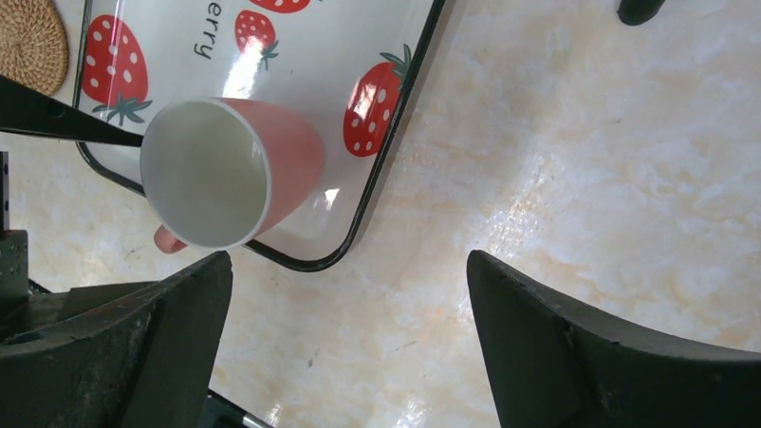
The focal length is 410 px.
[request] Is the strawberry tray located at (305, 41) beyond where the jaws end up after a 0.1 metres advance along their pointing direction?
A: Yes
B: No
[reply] A
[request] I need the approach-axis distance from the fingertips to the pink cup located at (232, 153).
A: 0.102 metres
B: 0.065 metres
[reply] A
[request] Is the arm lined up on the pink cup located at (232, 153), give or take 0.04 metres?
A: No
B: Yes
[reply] A
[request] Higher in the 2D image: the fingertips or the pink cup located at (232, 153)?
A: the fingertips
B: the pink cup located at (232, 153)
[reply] B
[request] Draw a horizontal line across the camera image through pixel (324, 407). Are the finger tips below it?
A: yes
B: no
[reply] B
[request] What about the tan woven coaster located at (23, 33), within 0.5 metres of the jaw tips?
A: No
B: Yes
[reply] B
